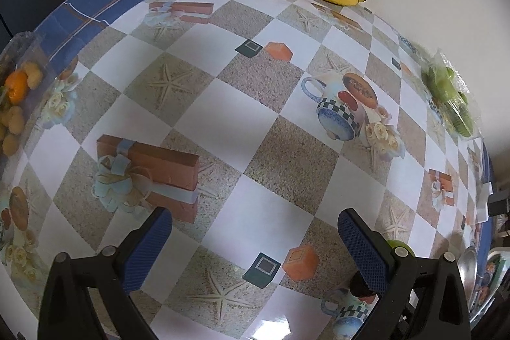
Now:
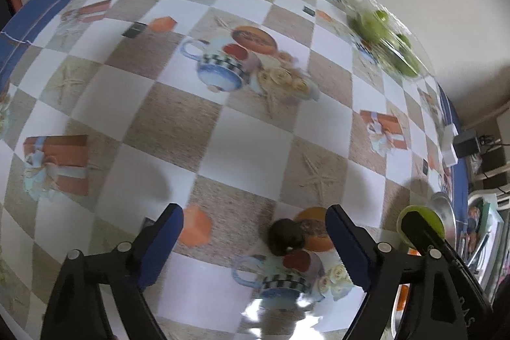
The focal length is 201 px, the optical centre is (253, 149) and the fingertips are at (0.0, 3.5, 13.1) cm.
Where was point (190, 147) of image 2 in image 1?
[311, 190]
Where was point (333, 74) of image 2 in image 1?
[414, 133]
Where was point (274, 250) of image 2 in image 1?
[356, 284]
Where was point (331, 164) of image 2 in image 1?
[405, 216]
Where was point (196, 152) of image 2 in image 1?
[316, 195]
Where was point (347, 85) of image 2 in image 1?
[422, 145]
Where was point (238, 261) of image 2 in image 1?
[328, 294]
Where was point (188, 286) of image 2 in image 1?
[282, 314]
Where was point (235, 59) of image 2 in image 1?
[348, 108]
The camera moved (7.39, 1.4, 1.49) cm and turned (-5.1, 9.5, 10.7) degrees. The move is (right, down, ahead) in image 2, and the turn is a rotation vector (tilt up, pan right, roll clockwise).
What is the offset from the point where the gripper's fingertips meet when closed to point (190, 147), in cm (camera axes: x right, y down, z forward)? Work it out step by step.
Same point in image 1: (311, 190)
Lens distortion: small
Corrected for the turn = (311, 190) rotated by (5.1, -9.5, -10.7) degrees = (281, 163)
Parallax in x = 281 − 190 = 91 px
Pixels from centre = 281 − 253 = 28 px
Depth = (focal length × move right − pixels from centre × move ahead) / parallax = (201 × 7.39 − 28 × 1.49) / 91 = (1485.39 − 41.72) / 91 = 1443.67 / 91 = 15.9 cm
Right of the camera = (x − centre x) × depth / focal length = (190 − 253) × 15.9 / 201 = -5.0 cm
Down from the camera = (y − centre y) × depth / focal length = (147 − 149) × 15.9 / 201 = -0.2 cm
Offset = (right, down, depth) − fingertips = (-5.0, -0.2, 15.9) − (0.0, 3.5, 13.1) = (-5.0, -3.7, 2.8) cm
Between the fingers? no
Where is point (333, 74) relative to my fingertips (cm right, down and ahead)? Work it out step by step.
Same point in image 1: (414, 133)
Lens distortion: too large to triangulate
Depth by eye ≈ 22.0 cm
Right of the camera ≈ 9.8 cm
Down from the camera ≈ -9.3 cm
Offset = (right, down, depth) − fingertips = (9.8, -9.3, 22.0) − (0.0, 3.5, 13.1) = (9.8, -12.8, 8.9) cm
Between the fingers? no
